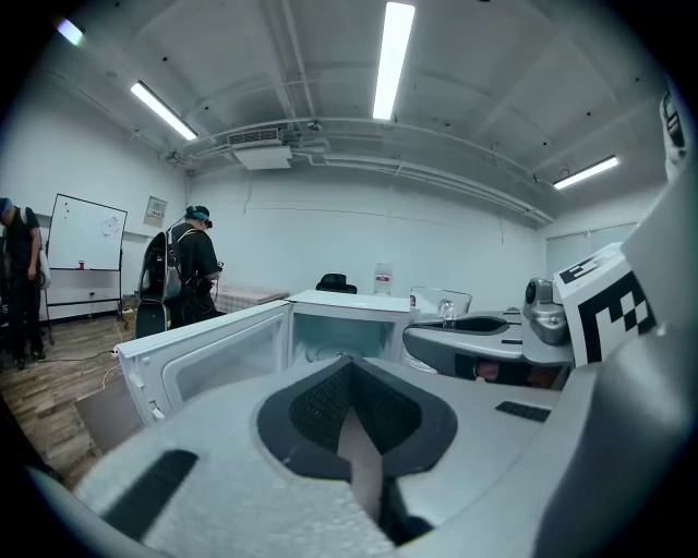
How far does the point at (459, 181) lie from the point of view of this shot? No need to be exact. 2.2 m
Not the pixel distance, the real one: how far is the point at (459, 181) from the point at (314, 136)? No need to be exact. 2.4 m
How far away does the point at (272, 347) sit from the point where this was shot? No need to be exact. 0.4 m
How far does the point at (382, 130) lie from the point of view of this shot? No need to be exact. 2.1 m
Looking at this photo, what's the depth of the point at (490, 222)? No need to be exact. 2.7 m
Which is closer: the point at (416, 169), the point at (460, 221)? the point at (416, 169)
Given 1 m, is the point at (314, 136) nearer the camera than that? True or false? false
